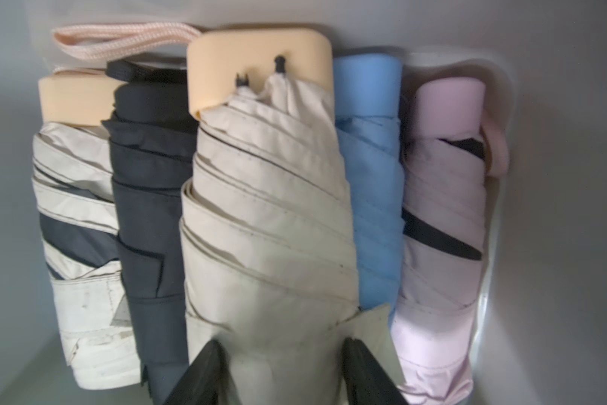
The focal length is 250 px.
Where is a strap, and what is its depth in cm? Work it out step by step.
Pixel: (119, 40)
Opposite edges: (126, 23), (127, 55)
Size in the image = sqrt((127 - 126)^2 + (55 - 23)^2) = 32 px
Real size ≈ 1.2 cm
Distance = focal length * real size / size in the image = 250 * 1.2 / 32 = 9.4 cm
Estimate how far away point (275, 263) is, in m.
0.077
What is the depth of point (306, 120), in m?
0.082
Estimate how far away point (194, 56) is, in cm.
8.8
